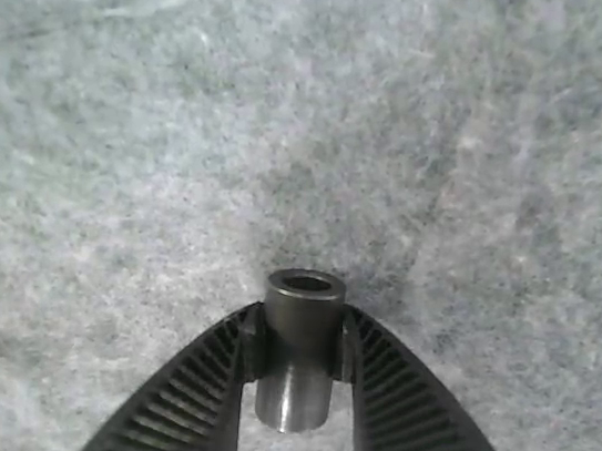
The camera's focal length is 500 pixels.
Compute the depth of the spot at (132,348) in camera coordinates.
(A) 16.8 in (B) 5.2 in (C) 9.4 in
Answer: B
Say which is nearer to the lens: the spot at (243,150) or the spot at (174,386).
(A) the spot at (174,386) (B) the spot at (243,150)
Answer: A
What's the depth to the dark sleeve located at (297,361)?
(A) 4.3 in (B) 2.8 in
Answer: A
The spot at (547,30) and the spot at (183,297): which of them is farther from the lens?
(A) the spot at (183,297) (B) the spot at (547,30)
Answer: A
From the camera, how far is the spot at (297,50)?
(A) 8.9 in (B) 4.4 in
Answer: B
